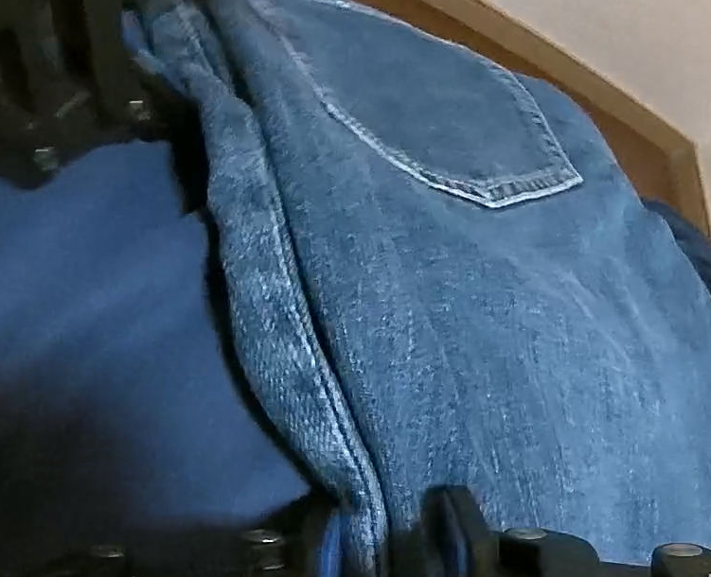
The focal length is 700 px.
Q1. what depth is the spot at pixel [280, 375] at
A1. about 13.5 cm

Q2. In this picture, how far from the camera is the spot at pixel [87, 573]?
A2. about 8.0 cm

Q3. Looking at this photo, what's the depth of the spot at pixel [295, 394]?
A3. about 13.2 cm

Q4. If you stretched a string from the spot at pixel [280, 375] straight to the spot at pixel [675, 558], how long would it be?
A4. about 7.9 cm

